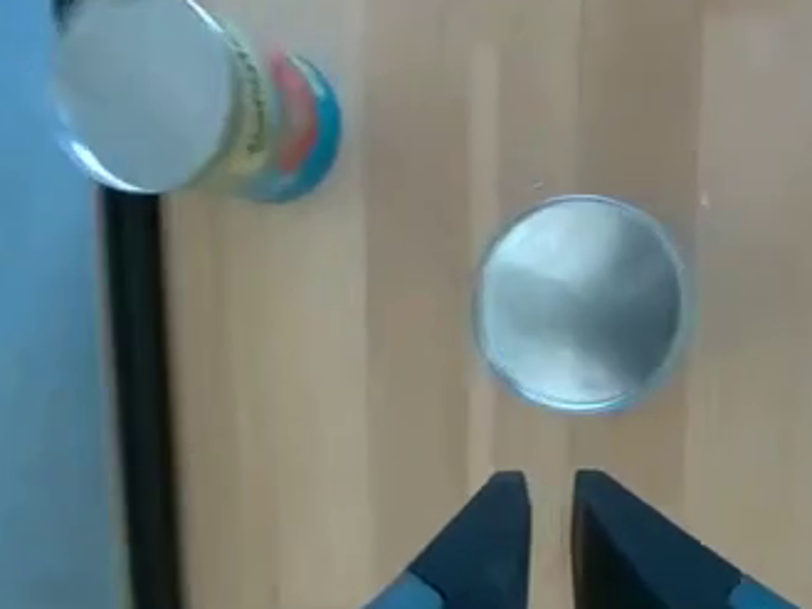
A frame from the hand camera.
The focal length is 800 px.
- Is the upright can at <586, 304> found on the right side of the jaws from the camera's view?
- Yes
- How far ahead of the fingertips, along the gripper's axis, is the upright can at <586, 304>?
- Roughly 14.0cm
